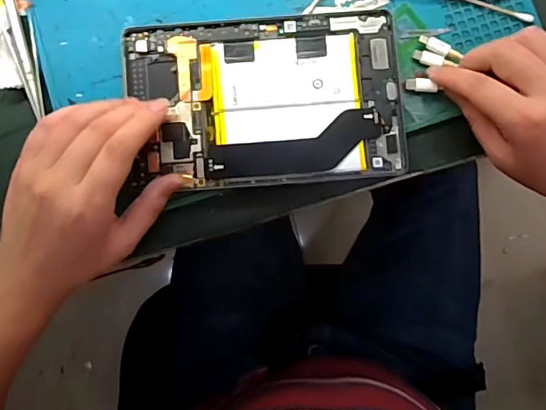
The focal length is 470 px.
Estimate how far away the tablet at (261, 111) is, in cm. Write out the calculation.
Edges: (125, 94), (397, 65)
Real size ≈ 20.8 cm
Apparent size = √((397 − 125)² + (94 − 65)²) = 274 px
Distance from the camera = focal length × real size / apparent size = 470 × 20.8 / 274 = 35.7 cm
